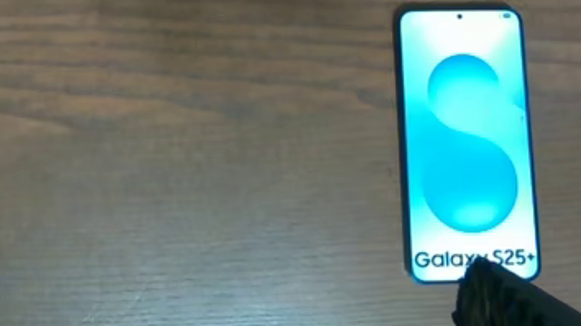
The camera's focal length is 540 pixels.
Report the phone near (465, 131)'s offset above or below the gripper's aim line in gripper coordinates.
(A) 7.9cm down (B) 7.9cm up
(A) 7.9cm down
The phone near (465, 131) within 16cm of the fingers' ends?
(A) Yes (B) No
(B) No
